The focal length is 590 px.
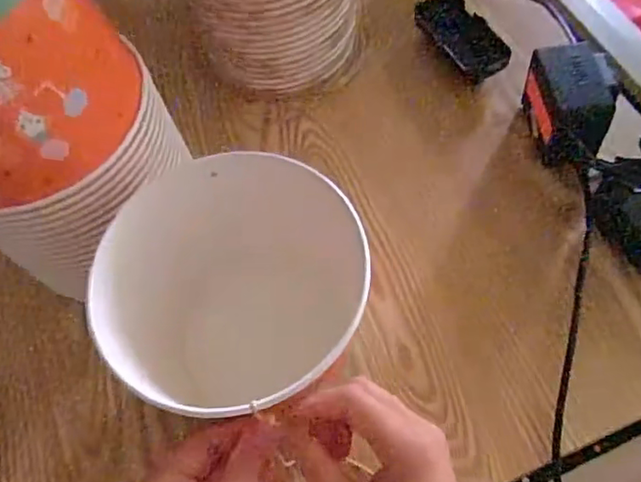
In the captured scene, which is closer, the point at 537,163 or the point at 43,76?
the point at 43,76

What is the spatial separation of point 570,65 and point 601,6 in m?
0.21

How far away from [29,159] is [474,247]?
331 mm

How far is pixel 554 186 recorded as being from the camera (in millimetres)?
486

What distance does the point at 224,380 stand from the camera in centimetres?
44.4

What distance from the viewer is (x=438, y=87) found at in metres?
0.57

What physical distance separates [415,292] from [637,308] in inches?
6.68

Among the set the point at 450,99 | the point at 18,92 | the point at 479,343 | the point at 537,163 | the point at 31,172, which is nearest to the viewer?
the point at 18,92

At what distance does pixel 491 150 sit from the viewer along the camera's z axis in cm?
52.5

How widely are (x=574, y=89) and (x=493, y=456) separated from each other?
29.5 cm

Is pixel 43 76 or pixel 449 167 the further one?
pixel 449 167

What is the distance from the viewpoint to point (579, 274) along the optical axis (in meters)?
0.44

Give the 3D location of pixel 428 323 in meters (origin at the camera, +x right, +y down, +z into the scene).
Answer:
(0.085, 0.065, 0.460)

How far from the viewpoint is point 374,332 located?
1.502 feet

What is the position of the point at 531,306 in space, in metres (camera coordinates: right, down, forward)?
(0.162, 0.050, 0.446)

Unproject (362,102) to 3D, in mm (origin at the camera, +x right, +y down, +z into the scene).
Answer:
(41, -134, 568)

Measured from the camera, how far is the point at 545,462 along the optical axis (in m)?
0.40

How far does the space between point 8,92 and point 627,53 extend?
0.55 meters

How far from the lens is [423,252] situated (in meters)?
0.49

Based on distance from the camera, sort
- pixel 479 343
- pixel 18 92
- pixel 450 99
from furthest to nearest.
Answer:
pixel 450 99, pixel 479 343, pixel 18 92

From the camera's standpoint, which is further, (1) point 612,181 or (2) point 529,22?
(2) point 529,22

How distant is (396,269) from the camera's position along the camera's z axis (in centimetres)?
48.4

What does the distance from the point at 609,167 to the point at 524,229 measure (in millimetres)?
83
